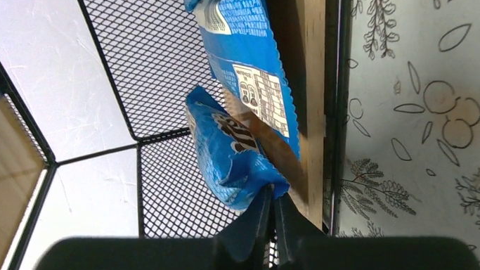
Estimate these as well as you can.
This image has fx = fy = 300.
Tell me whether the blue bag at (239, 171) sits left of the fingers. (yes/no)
yes
